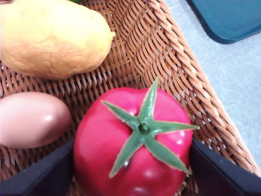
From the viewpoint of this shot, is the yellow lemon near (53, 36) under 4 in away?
nope
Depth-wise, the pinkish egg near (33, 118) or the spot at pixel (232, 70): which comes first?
the pinkish egg near (33, 118)
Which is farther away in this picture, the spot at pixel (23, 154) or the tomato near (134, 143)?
the spot at pixel (23, 154)
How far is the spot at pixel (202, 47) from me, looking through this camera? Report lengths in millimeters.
~217 mm
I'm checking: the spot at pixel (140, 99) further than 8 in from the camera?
nope
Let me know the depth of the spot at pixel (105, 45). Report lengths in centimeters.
~15.8 cm
